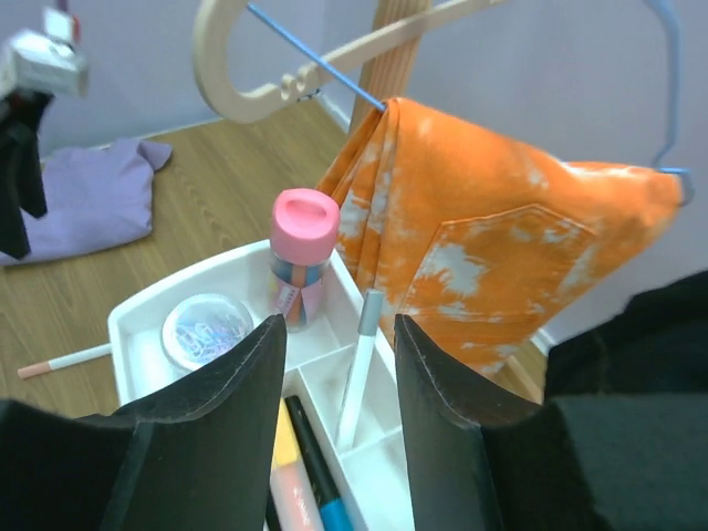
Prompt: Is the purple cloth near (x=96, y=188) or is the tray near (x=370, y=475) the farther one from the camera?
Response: Looks like the purple cloth.

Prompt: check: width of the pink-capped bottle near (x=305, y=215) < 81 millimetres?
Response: Yes

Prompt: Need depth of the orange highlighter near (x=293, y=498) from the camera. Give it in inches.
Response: It's about 10.2 inches away.

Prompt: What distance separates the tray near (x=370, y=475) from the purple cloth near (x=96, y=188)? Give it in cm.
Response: The distance is about 55.8 centimetres.

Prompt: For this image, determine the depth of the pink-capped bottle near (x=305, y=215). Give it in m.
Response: That's 0.264 metres.

